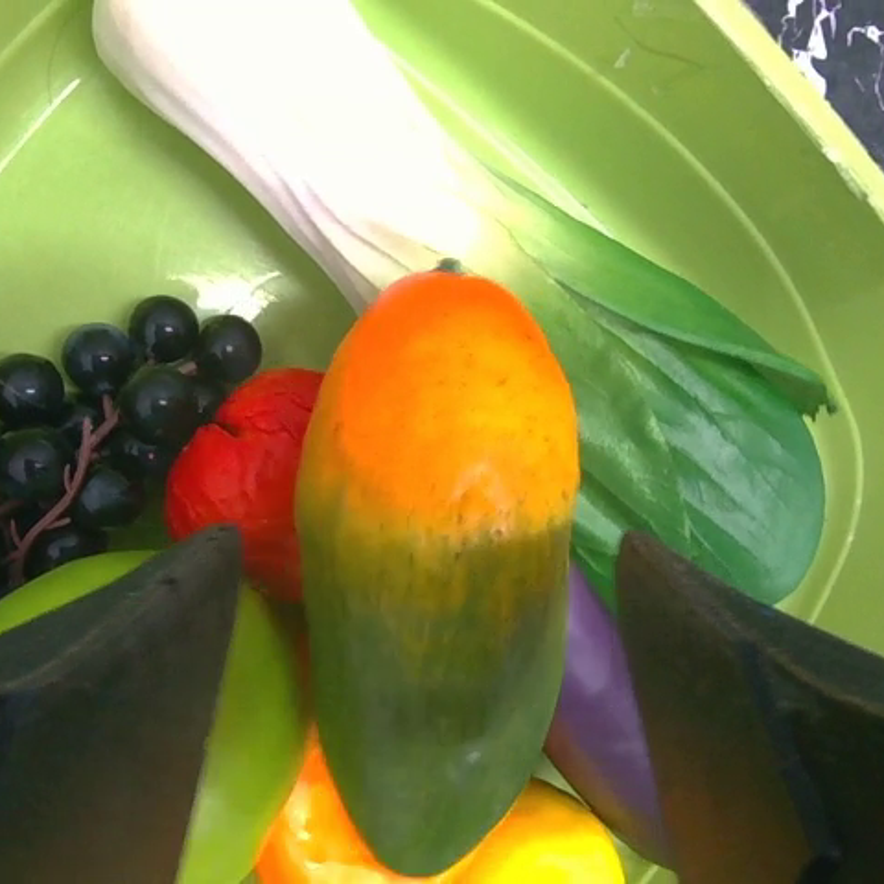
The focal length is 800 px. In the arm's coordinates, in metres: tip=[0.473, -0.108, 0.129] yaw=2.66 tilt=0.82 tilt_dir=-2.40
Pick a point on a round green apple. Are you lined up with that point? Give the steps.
Round green apple: pixel (258, 717)
Where the gripper would land if it went straight down: (424, 544)
Error right in the image ≈ -0.029 m
Error up in the image ≈ -0.037 m
Image right, in the arm's axes = (cos(yaw), sin(yaw)) = (cos(2.66), sin(2.66)) = (-0.886, 0.463)
Image up, in the arm's axes = (-sin(yaw), cos(yaw)) = (-0.463, -0.886)
Move = error right × image right + error up × image up = -0.029 × (-0.886, 0.463) + (-0.037) × (-0.463, -0.886) = (0.043, 0.019) m
Target = tip + move = (0.473, -0.108) + (0.043, 0.019) = (0.516, -0.089) m
Distance to move = √(0.043² + 0.019²) = 0.047 m
Lined up (within 0.02 m)? 0.047 ≥ 0.02, so no
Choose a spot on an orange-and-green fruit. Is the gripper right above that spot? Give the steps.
Orange-and-green fruit: pixel (442, 450)
Where the gripper would land if it went straight down: (424, 544)
Error right in the image ≈ 0.001 m
Error up in the image ≈ 0.018 m
Image right, in the arm's axes = (cos(yaw), sin(yaw)) = (cos(2.66), sin(2.66)) = (-0.886, 0.463)
Image up, in the arm's axes = (-sin(yaw), cos(yaw)) = (-0.463, -0.886)
Move = error right × image right + error up × image up = 0.001 × (-0.886, 0.463) + 0.018 × (-0.463, -0.886) = (-0.009, -0.015) m
Target = tip + move = (0.473, -0.108) + (-0.009, -0.015) = (0.464, -0.123) m
Distance to move = √((-0.009)² + (-0.015)²) = 0.017 m
Lined up (within 0.02 m)? 0.017 < 0.02, so yes
